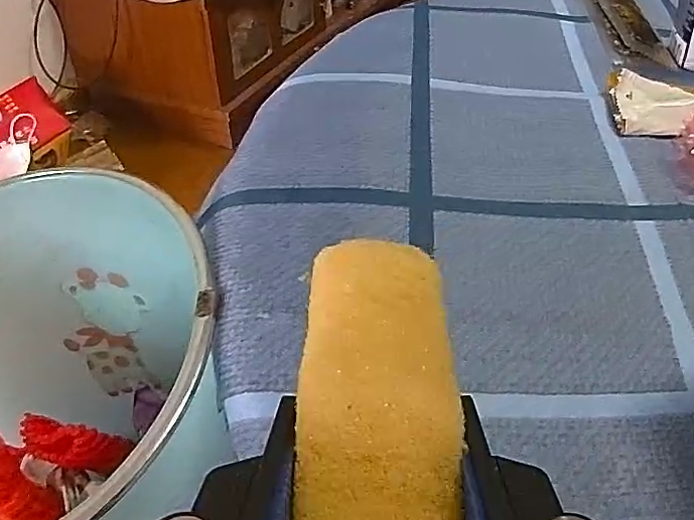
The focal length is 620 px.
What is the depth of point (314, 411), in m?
0.10
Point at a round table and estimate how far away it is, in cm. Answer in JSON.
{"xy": [536, 246], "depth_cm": 25.8}
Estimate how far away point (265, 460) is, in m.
0.10
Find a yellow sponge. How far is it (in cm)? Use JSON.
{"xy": [377, 427], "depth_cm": 9.8}
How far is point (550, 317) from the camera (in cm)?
23.0
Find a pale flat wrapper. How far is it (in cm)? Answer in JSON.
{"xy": [657, 106], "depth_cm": 32.3}
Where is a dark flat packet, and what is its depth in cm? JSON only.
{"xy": [621, 15], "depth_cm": 39.7}
